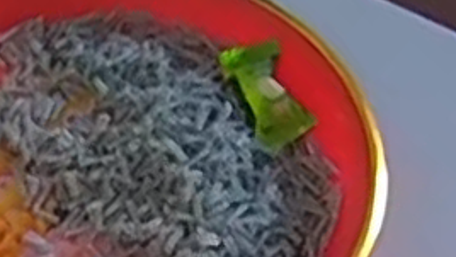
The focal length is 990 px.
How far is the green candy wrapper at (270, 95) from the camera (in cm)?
40.9
